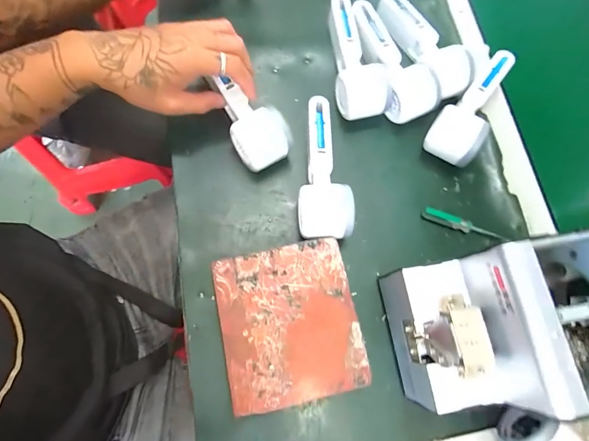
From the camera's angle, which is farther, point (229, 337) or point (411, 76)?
point (411, 76)

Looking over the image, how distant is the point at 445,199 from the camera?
438 mm

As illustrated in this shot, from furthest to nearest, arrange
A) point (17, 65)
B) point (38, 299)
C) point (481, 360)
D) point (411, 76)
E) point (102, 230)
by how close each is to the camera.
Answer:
point (102, 230) → point (411, 76) → point (38, 299) → point (17, 65) → point (481, 360)

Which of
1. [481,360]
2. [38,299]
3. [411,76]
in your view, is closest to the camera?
[481,360]

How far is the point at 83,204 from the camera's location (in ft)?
3.668

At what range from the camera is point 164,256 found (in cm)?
53.1

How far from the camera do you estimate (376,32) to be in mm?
447

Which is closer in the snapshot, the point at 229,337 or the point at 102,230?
the point at 229,337

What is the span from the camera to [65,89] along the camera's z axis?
33.5 cm

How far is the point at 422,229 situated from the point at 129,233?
41.5 centimetres

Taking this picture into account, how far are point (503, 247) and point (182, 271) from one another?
307 mm

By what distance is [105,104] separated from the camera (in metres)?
0.512

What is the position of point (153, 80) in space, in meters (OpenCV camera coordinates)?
(-0.133, -0.131, 0.335)

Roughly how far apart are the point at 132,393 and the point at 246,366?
225 mm

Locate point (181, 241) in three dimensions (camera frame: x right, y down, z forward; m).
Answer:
(-0.127, 0.024, 0.402)

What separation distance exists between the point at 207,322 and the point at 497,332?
272mm

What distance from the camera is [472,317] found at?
0.292 meters

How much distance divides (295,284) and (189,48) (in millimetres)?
244

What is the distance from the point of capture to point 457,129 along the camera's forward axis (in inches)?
16.69

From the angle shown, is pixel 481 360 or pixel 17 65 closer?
pixel 481 360

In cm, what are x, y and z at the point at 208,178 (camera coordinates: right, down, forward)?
(-10.2, -5.1, 42.7)

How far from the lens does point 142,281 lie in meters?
0.528

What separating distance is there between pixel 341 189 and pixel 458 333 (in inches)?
6.86
